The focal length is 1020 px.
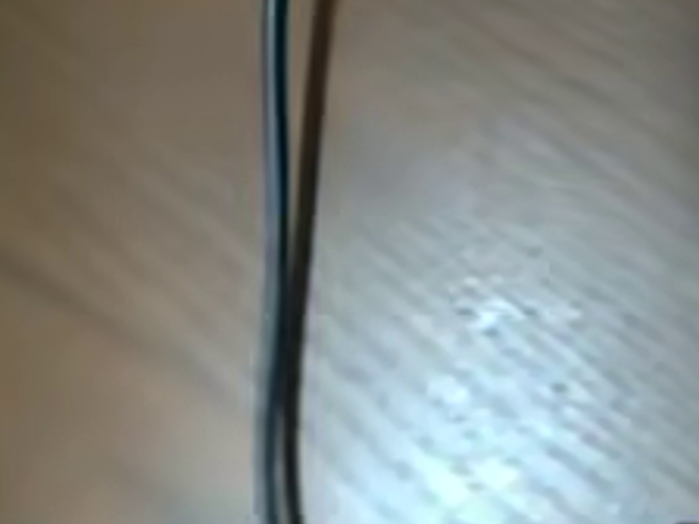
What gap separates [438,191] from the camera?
0.615ft

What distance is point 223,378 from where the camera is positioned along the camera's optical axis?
0.220m

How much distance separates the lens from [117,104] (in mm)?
219

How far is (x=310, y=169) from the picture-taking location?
0.199 metres

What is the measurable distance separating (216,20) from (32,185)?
0.067 meters

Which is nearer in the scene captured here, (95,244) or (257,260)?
(257,260)

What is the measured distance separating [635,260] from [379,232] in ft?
0.154

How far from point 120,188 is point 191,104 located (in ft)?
0.093

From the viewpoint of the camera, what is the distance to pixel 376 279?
0.197m

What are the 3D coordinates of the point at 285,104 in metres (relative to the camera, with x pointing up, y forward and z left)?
(0.031, 0.199, 0.013)

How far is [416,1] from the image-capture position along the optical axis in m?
0.182

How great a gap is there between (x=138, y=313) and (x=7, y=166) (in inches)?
1.99

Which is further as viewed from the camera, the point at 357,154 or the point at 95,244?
the point at 95,244

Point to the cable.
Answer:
[279, 344]

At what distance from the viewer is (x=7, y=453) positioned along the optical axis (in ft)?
0.852

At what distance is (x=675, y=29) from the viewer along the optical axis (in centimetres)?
16.3

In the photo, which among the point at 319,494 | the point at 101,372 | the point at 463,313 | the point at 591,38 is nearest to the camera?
the point at 591,38

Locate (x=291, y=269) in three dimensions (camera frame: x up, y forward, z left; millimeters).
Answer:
(-2, 206, 12)
